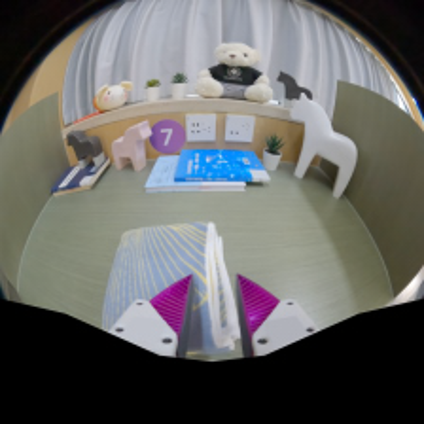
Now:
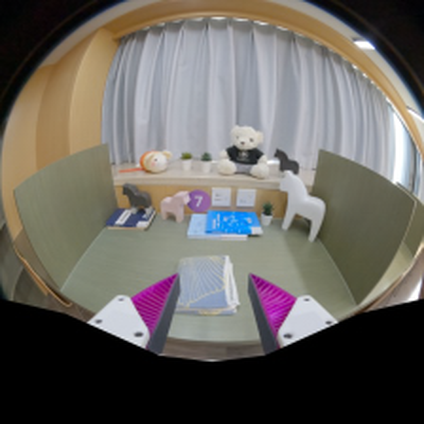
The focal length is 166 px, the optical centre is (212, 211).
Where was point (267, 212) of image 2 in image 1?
[273, 150]
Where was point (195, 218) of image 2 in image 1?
[162, 162]
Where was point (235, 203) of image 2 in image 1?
[223, 136]
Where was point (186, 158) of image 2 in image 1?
[152, 85]
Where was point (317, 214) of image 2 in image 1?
[347, 158]
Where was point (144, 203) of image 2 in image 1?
[91, 150]
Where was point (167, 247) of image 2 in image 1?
[114, 210]
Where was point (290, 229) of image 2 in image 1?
[306, 179]
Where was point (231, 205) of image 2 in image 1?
[217, 139]
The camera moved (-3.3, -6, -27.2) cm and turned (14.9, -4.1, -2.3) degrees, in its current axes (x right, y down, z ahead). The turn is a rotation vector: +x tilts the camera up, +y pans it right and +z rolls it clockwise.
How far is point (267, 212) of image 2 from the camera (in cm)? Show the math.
Match in image 1: (273, 150)
Lens distortion: too large to triangulate
Depth ≈ 75.7 cm
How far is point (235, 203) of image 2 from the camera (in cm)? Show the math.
Match in image 1: (223, 136)
Lens distortion: too large to triangulate
Depth ≈ 79.5 cm
